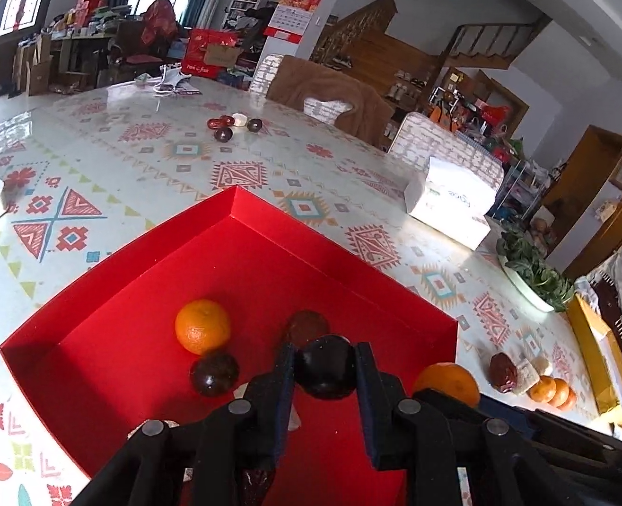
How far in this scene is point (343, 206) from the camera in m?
0.377

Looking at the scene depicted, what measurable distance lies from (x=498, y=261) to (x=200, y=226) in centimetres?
50.6

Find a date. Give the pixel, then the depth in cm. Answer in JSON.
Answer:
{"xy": [304, 327], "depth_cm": 17.7}

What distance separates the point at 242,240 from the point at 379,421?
0.208 m

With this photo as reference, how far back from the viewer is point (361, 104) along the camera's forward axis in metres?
0.822

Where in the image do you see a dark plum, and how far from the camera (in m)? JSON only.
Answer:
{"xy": [326, 366], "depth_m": 0.108}

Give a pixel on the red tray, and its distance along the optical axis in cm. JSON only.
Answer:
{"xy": [147, 287], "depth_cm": 18.3}

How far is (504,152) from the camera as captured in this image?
230.0 cm

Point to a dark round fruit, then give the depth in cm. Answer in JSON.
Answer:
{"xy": [214, 373], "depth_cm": 13.7}

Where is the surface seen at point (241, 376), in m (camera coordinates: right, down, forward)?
(-0.043, 0.075, 0.164)

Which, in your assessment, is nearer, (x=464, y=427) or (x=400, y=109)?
(x=464, y=427)

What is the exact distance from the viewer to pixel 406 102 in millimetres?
2957

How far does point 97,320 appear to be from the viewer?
0.148 m

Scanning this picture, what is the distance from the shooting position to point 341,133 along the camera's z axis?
0.673 m

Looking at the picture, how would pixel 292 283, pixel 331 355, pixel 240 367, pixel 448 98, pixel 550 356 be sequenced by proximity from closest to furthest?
pixel 331 355 < pixel 240 367 < pixel 292 283 < pixel 550 356 < pixel 448 98

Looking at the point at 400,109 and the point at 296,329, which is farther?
the point at 400,109

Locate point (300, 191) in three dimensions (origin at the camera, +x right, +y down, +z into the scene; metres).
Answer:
(-0.014, -0.078, 0.365)

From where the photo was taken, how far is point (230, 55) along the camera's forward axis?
84.46 inches

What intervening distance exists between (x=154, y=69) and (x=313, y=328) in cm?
356.1

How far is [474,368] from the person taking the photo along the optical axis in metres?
0.238

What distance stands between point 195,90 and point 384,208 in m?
0.532
